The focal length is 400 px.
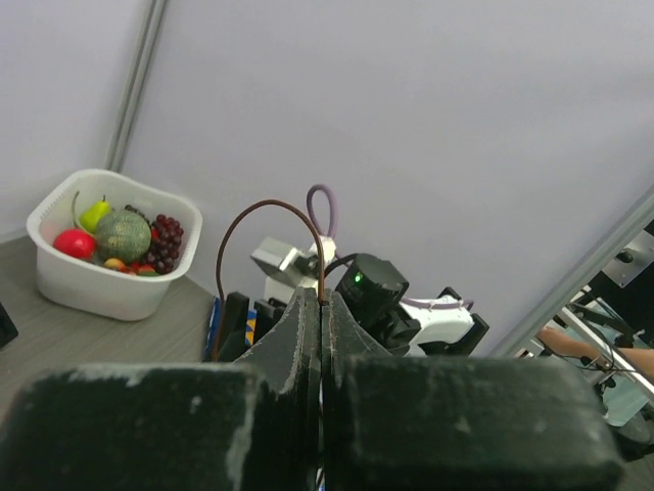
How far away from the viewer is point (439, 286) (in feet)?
2.85

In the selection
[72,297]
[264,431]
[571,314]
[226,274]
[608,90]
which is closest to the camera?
[264,431]

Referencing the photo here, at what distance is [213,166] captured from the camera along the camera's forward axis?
949mm

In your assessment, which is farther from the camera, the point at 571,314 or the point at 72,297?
the point at 571,314

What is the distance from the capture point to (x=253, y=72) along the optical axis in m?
0.84

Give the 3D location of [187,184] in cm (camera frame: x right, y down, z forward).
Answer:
(-34.7, -15.5, 98.7)

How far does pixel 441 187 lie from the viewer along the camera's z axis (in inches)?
31.61

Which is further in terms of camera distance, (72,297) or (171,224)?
(171,224)

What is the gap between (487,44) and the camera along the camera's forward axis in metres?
0.70

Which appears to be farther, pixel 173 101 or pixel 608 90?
pixel 173 101

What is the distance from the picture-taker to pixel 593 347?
2.860 feet

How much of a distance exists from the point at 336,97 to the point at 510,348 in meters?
0.63

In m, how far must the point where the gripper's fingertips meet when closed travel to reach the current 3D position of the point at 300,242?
0.80

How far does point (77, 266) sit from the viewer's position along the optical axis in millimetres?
692

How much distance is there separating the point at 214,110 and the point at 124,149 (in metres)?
0.28

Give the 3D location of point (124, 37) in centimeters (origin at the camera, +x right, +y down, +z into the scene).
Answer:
(-42.8, -44.1, 83.3)

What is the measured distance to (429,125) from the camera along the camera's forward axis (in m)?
0.77

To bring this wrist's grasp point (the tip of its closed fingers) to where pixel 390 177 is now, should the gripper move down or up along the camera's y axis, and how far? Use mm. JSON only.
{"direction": "up", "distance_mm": 163}

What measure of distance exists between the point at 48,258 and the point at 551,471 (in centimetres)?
83.3

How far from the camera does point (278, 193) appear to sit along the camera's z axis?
36.17 inches

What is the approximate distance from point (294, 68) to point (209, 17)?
21.5 centimetres

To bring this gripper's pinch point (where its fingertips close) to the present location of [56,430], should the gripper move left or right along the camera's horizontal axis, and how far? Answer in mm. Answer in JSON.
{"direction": "left", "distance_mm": 17}

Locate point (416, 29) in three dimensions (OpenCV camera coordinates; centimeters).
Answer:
(16.1, -39.9, 72.7)

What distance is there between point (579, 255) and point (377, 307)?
569 millimetres

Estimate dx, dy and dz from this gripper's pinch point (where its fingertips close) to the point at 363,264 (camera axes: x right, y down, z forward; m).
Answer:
(0.038, -0.002, 0.249)

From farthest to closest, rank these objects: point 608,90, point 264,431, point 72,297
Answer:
1. point 72,297
2. point 608,90
3. point 264,431

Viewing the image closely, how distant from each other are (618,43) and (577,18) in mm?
76
